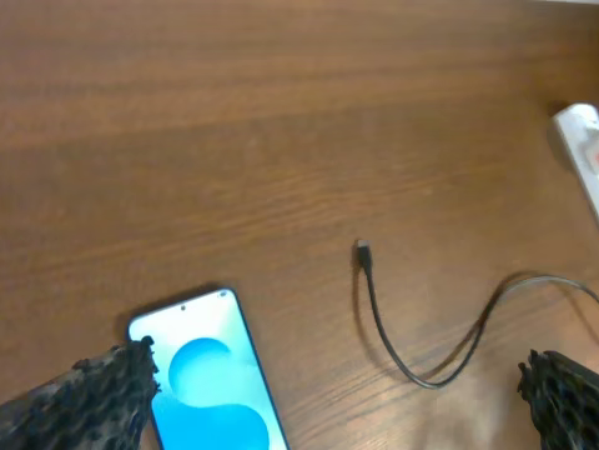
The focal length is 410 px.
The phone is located 0.217m from the end effector's fingertips.
